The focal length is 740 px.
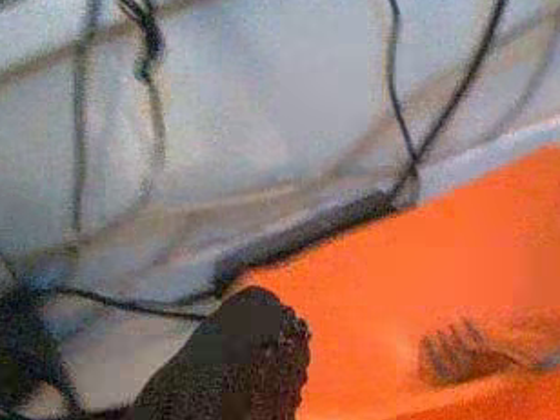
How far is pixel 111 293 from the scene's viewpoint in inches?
21.97

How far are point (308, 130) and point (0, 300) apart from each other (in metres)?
0.234

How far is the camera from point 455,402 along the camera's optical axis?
0.540 ft

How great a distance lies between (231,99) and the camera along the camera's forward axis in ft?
1.741

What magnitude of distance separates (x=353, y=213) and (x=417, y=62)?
11.3 centimetres

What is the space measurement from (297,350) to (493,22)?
376mm

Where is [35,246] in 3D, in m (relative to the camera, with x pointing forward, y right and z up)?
(0.575, -0.176, -0.029)

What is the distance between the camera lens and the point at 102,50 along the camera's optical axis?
1.729 ft

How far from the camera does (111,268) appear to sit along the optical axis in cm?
56.3

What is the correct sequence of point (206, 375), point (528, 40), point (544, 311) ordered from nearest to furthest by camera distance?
point (206, 375)
point (544, 311)
point (528, 40)

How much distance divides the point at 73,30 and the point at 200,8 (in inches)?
3.29

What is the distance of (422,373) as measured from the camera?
0.962 feet

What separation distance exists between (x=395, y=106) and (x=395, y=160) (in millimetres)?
38

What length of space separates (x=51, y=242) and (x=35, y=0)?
167 millimetres

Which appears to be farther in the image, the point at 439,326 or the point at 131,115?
the point at 131,115

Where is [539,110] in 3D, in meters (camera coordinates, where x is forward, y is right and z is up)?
(0.509, 0.183, 0.071)

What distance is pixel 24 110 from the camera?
551 millimetres

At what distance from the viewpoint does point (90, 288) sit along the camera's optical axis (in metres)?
0.565

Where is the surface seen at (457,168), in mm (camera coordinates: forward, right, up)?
(517, 126, 30)

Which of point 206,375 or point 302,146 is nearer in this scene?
point 206,375

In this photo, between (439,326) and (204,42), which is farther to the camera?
(204,42)

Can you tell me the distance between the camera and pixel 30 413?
456mm

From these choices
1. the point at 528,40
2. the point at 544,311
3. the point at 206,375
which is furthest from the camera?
the point at 528,40
